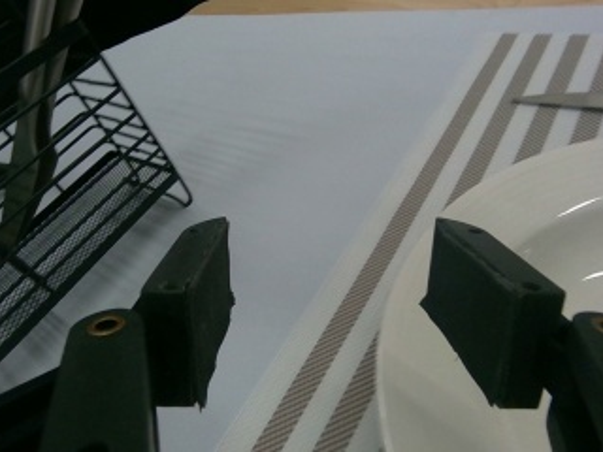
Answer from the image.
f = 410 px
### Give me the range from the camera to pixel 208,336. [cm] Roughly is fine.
8 cm.

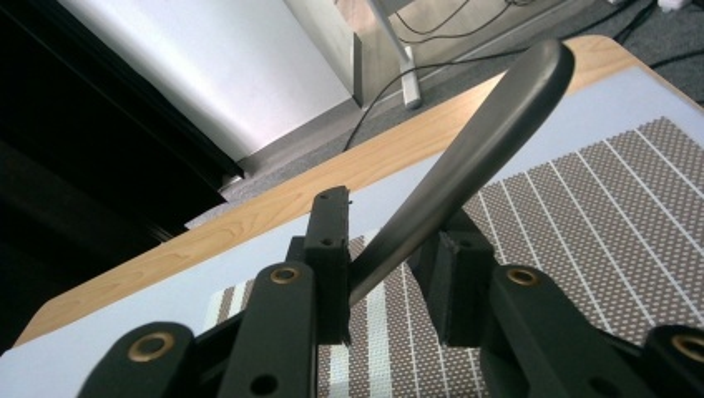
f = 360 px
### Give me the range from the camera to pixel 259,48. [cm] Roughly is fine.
154 cm.

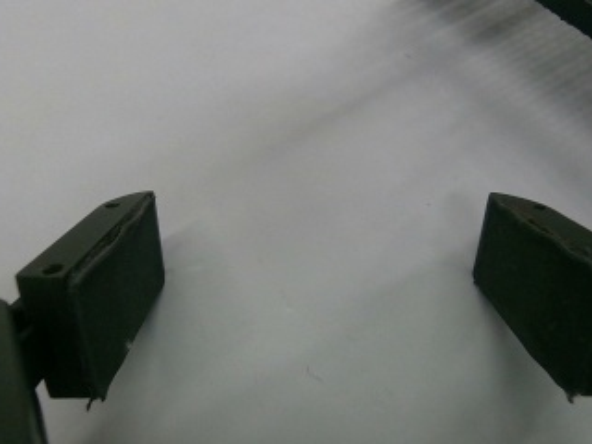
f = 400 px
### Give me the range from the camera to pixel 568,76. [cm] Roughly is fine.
16 cm.

